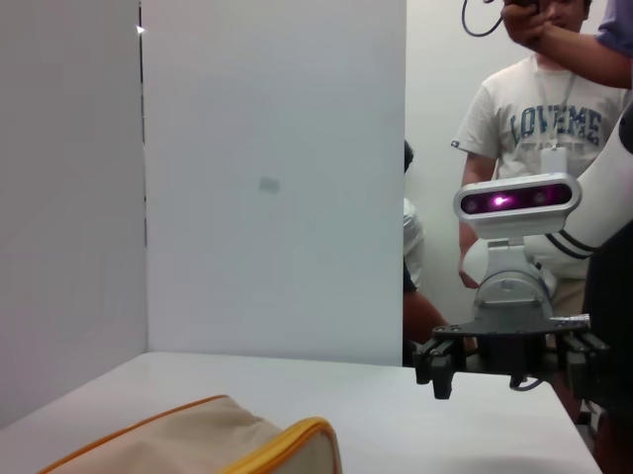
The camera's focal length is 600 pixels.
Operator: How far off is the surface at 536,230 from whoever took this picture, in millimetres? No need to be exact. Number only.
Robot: 473
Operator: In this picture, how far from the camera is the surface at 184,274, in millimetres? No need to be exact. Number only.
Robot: 912
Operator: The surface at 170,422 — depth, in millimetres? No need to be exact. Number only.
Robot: 334
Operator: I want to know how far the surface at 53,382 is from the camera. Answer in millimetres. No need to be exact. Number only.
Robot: 715
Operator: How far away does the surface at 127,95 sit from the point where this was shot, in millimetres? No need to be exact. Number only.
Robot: 840
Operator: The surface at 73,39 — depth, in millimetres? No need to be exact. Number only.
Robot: 722
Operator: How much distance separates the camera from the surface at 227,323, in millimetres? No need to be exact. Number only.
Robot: 911
